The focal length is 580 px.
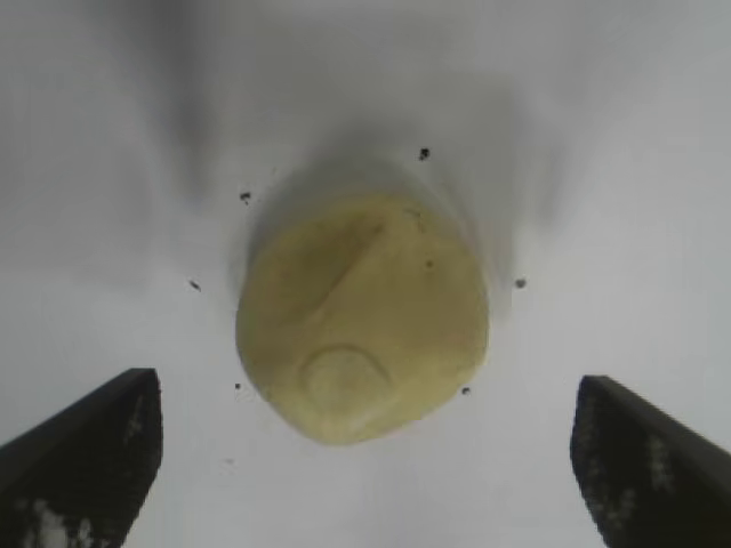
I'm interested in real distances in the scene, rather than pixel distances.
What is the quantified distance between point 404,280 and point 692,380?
0.318 feet

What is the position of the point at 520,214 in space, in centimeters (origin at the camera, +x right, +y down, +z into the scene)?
(3.9, -1.2, 15.3)

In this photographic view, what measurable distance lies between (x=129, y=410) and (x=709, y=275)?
14.5 centimetres

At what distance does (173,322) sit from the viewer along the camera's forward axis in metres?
0.164

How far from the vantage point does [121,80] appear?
0.483 ft

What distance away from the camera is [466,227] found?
0.155 meters

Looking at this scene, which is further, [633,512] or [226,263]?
[226,263]

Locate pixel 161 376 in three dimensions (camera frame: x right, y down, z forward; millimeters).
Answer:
(-60, 33, 169)

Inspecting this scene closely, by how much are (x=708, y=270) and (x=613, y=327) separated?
1.11 inches

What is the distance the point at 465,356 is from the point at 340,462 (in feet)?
0.214

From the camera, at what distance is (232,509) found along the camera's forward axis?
0.182 meters

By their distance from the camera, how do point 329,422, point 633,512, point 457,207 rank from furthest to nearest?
point 457,207
point 329,422
point 633,512

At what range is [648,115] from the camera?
146mm

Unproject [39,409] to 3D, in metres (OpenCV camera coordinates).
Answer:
(-0.097, 0.043, 0.173)

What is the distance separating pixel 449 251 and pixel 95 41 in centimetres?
10.0

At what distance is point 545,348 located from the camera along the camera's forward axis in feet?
0.538

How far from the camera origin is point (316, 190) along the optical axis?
153mm

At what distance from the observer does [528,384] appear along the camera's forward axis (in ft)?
0.549

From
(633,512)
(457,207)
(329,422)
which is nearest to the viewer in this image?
(633,512)

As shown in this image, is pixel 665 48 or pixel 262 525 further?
pixel 262 525

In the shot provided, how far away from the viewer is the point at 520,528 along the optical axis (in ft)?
0.595

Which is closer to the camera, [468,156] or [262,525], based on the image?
[468,156]
